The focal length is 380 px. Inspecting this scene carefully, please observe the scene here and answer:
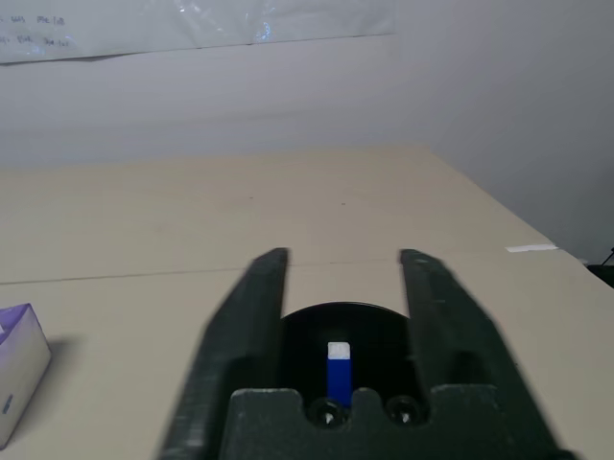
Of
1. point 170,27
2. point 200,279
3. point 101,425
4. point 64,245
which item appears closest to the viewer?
point 101,425

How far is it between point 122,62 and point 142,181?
505 mm

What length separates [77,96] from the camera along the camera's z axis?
3.790ft

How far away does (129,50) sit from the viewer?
1106mm

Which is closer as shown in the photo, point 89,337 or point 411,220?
point 89,337

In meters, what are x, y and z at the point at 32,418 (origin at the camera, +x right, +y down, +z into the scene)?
(-0.209, 0.145, 0.289)

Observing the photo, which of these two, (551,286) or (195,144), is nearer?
(551,286)

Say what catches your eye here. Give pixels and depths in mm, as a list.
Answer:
- white-and-blue pen [337, 369]: 188 mm

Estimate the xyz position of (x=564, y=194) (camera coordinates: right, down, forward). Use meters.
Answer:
(0.967, -0.135, 1.396)

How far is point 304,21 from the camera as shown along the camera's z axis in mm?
1087

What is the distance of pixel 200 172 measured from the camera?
88.2 centimetres

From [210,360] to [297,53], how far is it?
1180mm

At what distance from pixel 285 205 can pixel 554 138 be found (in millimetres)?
1119

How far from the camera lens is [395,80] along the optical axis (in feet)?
3.821

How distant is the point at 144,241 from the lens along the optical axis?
56.5 centimetres

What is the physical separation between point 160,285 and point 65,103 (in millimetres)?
1018

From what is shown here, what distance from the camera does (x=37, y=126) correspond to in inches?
46.93

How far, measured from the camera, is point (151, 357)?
34.2 centimetres
